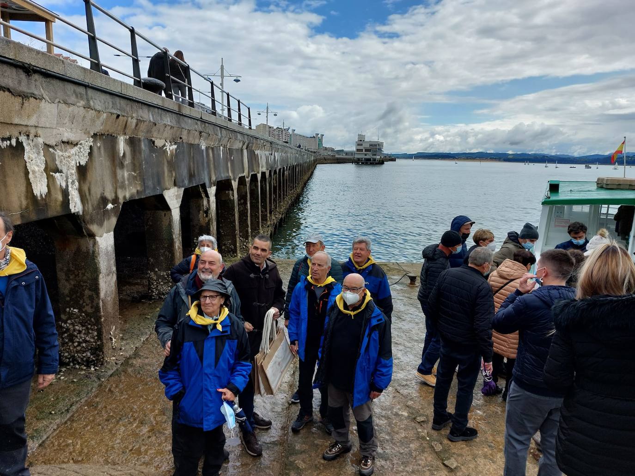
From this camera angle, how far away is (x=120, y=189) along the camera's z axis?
18.3ft

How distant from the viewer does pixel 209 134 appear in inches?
377

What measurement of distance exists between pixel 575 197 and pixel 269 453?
7.96 metres

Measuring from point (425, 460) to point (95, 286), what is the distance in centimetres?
415

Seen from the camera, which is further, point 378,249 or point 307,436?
point 378,249

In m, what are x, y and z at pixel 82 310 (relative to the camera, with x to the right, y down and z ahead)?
(-2.89, 0.88, 4.96)

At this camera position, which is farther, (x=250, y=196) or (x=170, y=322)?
(x=250, y=196)

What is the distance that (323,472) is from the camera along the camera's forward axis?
137 inches

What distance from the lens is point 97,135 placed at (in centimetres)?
496

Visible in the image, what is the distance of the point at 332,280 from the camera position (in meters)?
3.88

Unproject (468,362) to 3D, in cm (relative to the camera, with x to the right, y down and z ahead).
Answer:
(145, 119, 388)

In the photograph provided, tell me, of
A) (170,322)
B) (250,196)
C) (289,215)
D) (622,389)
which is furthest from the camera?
(289,215)

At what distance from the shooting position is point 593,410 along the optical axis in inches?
83.5

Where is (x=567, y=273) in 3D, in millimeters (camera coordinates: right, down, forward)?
(1868, 263, 3023)

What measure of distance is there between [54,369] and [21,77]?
2.64m

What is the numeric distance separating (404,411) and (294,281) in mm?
1908

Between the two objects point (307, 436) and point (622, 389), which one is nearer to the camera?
point (622, 389)

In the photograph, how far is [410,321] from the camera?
24.0 feet

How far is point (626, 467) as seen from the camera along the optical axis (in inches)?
81.4

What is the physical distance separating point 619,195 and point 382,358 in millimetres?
7475

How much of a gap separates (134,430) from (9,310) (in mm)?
1913

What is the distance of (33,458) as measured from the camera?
3.50 metres

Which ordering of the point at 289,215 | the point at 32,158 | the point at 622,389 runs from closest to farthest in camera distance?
1. the point at 622,389
2. the point at 32,158
3. the point at 289,215
